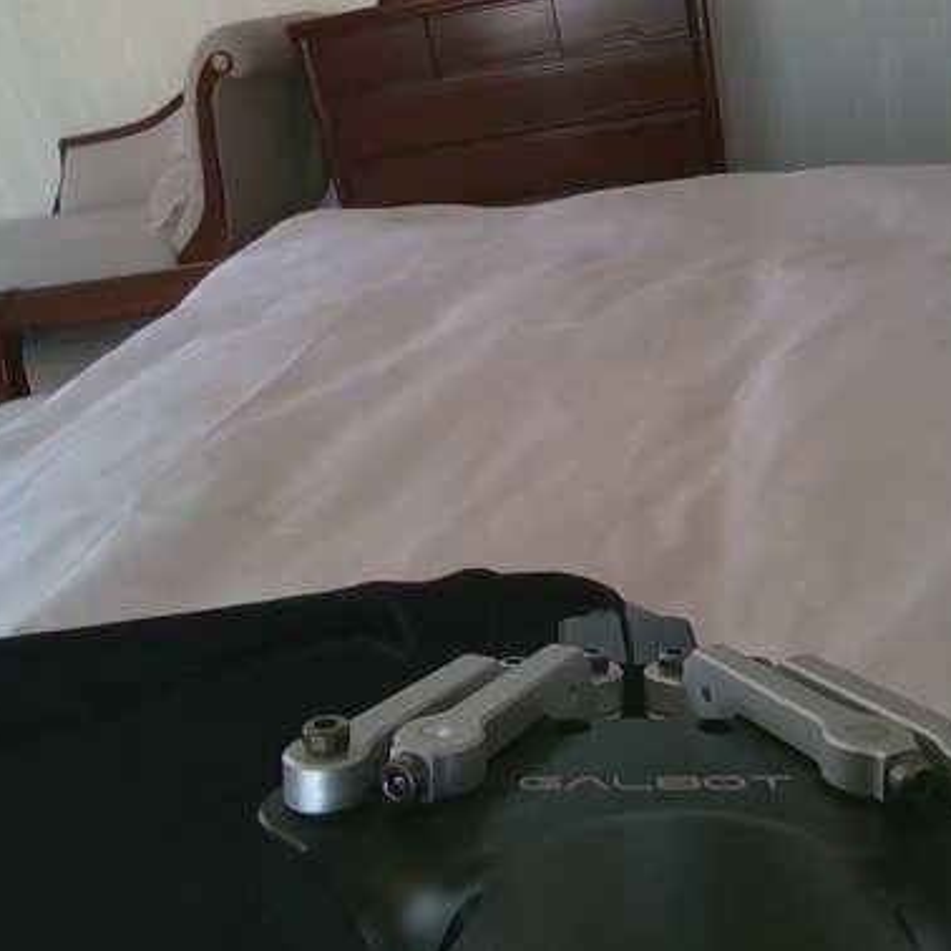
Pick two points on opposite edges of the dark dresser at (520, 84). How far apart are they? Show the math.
True size ≈ 111.0 cm
Edges: (319, 117), (709, 54)
Size in pixels = √((709 - 319)² + (117 - 54)²) = 395 px
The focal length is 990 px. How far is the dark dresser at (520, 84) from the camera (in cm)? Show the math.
Distance = focal length × true size / size in pixels = 990 × 111.0 / 395 = 278.2 cm
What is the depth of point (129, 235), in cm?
295.1
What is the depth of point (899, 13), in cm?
287.5
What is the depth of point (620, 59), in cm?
261.5
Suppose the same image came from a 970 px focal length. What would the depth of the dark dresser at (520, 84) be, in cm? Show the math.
Distance = focal length × true size / size in pixels = 970 × 111.0 / 395 = 272.6 cm
